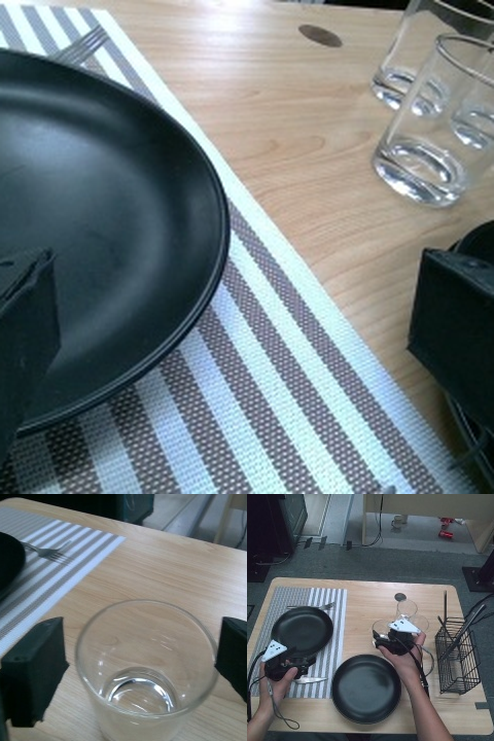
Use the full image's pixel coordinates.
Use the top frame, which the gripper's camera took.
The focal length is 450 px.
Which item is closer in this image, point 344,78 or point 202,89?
point 202,89

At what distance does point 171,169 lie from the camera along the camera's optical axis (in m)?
0.221

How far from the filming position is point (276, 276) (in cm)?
22.0

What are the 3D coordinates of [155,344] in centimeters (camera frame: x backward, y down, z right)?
(-14.4, 3.2, -3.0)

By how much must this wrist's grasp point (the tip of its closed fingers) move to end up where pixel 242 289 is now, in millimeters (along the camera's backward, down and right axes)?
(-94, 12, 1)

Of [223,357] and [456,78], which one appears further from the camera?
[456,78]

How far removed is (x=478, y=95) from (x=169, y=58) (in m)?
0.213

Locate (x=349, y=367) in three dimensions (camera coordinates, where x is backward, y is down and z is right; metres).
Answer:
(-0.198, 0.052, 0.043)

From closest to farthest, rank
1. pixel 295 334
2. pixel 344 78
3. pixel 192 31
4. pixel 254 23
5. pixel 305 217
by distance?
pixel 295 334 < pixel 305 217 < pixel 192 31 < pixel 344 78 < pixel 254 23

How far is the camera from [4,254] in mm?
170

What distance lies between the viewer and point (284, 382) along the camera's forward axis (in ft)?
0.598

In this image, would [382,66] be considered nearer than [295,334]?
No

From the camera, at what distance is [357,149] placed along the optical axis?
33.3 cm

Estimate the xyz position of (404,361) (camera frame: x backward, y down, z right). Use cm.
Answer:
(-21.1, 5.2, 7.0)

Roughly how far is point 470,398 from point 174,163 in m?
0.170

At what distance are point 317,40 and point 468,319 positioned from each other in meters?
0.442

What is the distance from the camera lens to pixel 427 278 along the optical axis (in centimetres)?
9.8

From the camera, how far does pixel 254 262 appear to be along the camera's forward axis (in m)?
0.222

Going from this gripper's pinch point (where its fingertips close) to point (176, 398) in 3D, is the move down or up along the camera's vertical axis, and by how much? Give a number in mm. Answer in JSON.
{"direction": "down", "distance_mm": 48}

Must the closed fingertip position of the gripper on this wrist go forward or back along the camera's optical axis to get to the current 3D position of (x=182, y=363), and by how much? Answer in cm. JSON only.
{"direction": "forward", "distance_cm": 5.8}

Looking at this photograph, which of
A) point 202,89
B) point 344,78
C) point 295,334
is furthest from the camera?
point 344,78

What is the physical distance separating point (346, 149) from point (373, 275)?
119mm

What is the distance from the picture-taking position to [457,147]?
0.925ft

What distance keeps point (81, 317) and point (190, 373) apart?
4.7 cm

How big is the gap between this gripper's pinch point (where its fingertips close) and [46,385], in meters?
0.072

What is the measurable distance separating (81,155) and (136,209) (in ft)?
0.151

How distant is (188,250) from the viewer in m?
0.188
